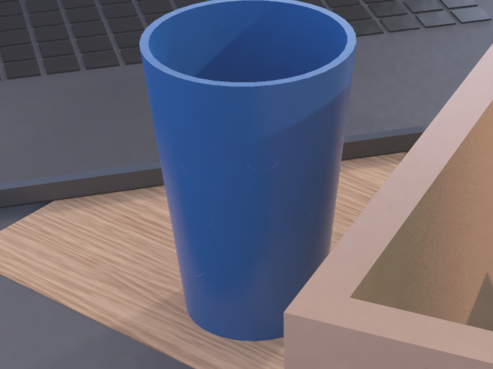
What's the distance to the cup at [249, 151] from the camera position? No need to be exact.
=> 0.50 meters.
Compute the depth of the surface at [365, 86] in camera coordinates. No need to be exact.
=> 0.71 meters.
Please estimate how far the surface at [471, 24] lies from the cup at [249, 151]. No need to be exact.
=> 0.29 meters.
Can you tell how far the surface at [227, 261] is from the camera? No need to be exact.
=> 0.53 meters.
